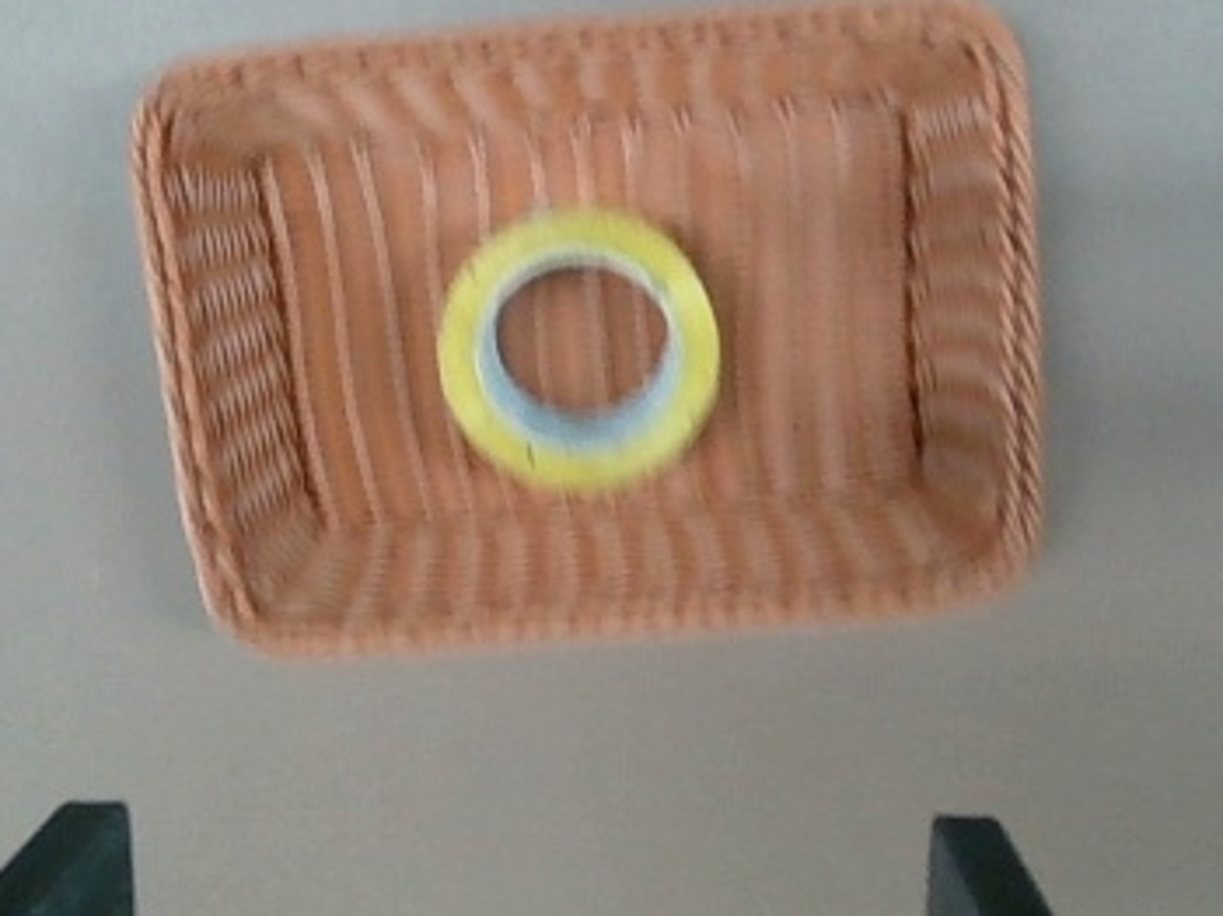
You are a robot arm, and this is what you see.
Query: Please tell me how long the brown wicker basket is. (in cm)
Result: 35
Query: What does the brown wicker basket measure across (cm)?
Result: 25
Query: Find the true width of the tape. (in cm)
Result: 11
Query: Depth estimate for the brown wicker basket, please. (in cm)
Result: 58
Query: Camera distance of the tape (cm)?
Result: 57
